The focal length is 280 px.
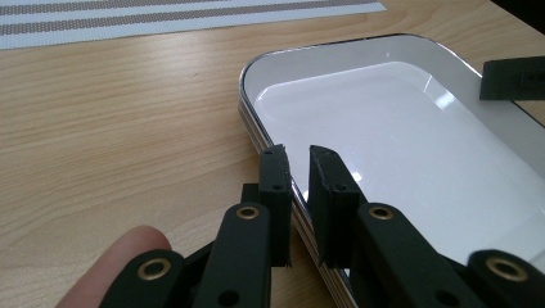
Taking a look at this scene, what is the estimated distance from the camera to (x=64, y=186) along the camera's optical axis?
0.125 meters

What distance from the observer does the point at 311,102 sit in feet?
0.556

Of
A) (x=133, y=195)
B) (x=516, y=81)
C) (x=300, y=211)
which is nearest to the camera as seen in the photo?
(x=300, y=211)

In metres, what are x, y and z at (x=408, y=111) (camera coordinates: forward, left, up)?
(0.181, -0.088, 0.028)

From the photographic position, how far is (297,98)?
0.169 meters

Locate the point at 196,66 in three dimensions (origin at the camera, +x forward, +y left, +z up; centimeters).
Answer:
(18.5, 5.1, 5.9)

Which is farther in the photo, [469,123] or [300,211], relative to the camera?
[469,123]

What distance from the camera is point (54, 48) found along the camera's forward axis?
0.172 meters

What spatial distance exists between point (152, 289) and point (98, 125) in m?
0.125

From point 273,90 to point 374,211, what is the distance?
0.115m

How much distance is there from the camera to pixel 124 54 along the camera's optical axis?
179mm

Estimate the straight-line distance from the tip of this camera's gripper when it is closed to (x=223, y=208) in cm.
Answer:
4.2

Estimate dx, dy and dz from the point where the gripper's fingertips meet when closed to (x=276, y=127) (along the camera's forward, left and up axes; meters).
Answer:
(0.042, 0.007, 0.022)

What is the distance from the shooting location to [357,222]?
0.069 meters

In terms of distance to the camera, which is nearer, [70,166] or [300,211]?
[300,211]

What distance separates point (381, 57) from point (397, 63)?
16 mm

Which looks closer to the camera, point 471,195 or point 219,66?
point 471,195

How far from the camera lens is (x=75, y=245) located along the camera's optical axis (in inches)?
4.43

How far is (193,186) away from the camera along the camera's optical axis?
0.445 feet

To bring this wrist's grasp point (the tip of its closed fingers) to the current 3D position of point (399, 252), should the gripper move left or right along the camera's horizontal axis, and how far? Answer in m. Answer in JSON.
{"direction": "right", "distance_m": 0.016}

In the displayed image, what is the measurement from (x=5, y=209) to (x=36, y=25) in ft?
0.436

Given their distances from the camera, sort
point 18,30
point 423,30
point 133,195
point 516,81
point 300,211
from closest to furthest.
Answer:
point 300,211 < point 133,195 < point 516,81 < point 18,30 < point 423,30

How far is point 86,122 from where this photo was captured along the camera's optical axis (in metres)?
0.146

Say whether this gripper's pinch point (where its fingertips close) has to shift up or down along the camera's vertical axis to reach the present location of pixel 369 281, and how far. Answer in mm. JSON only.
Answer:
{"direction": "down", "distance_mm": 23}

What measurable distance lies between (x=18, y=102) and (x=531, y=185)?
0.294 meters

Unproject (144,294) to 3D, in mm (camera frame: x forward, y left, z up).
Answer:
(51, 23, -26)

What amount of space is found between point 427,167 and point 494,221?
0.043 meters
